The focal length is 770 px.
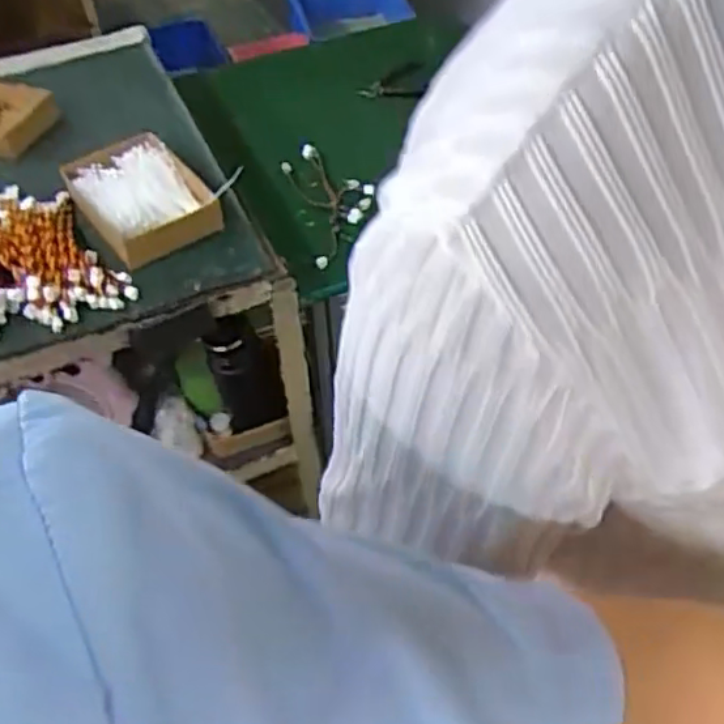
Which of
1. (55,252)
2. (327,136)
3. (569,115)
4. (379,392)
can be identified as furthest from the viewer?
(327,136)

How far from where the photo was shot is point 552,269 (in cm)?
22.8

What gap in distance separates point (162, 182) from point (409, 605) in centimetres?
93.7

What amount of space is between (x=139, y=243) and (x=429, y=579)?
84.6cm

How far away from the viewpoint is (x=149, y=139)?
1095 mm

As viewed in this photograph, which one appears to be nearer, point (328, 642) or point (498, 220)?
point (328, 642)

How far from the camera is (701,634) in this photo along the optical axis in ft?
0.87

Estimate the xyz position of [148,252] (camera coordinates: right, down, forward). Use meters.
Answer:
(-0.274, -0.140, 0.993)

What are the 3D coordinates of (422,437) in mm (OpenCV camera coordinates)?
(22, 27, 274)

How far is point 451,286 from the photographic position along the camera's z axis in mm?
238

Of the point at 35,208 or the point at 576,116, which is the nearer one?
the point at 576,116

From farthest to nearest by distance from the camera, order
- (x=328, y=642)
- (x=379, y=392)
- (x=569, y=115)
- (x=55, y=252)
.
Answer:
(x=55, y=252), (x=379, y=392), (x=569, y=115), (x=328, y=642)

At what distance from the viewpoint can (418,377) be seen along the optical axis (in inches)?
10.15

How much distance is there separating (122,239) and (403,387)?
0.82 metres

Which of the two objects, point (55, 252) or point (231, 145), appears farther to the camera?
point (231, 145)

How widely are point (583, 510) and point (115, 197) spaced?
905 mm

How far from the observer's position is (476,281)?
23.3 cm

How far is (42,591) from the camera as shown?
0.16m

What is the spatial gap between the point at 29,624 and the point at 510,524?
18.2cm

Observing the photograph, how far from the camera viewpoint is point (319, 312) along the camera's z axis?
1066 millimetres

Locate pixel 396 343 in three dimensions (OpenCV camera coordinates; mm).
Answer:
(11, -6, 255)

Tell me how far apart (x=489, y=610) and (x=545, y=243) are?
0.11 metres

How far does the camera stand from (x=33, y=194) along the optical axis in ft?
3.60
